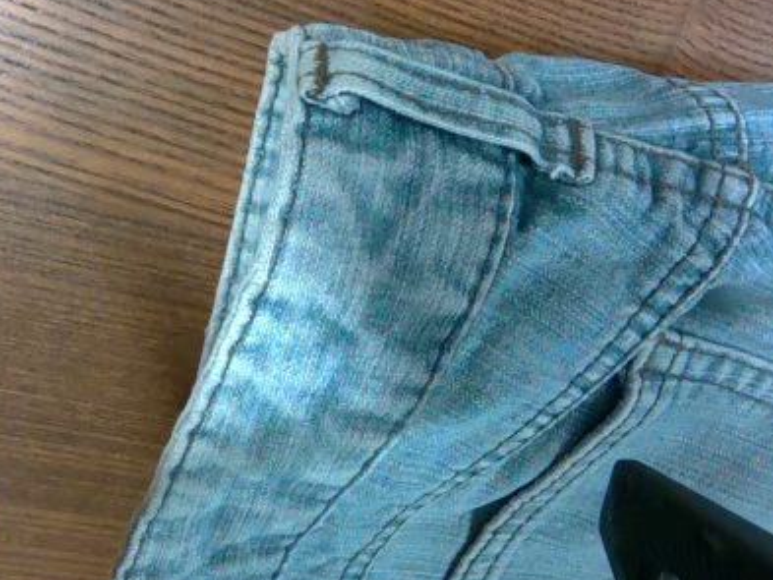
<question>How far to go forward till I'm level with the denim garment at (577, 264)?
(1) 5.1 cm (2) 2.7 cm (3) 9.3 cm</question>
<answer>(1) 5.1 cm</answer>
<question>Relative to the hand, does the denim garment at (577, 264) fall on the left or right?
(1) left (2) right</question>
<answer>(2) right</answer>
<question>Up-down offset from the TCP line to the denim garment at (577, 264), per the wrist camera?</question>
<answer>1.3 cm up.</answer>
